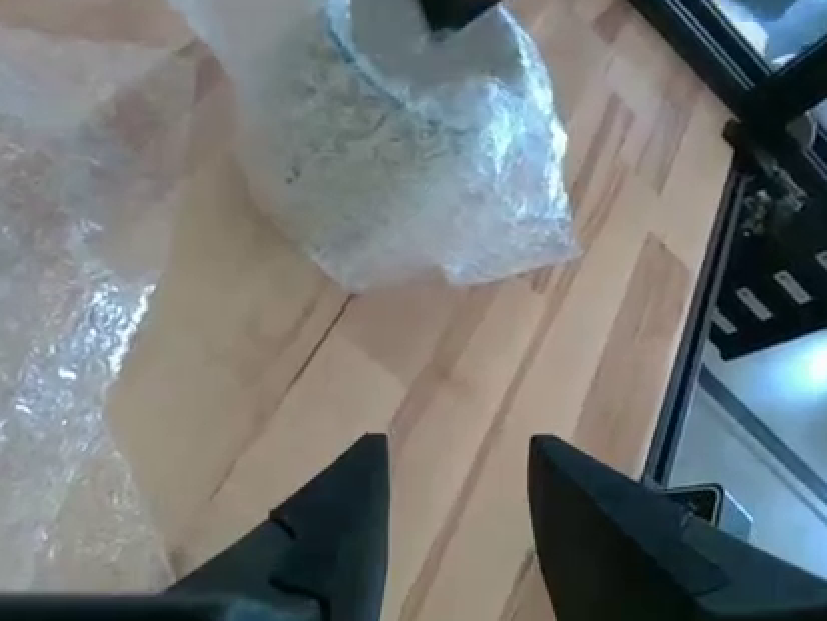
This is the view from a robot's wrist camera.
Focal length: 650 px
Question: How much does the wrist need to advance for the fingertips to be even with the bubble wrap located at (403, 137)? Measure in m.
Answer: ~0.143m

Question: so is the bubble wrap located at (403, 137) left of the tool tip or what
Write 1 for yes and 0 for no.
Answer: 1

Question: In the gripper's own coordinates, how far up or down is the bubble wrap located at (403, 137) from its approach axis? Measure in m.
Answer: 0.050m up

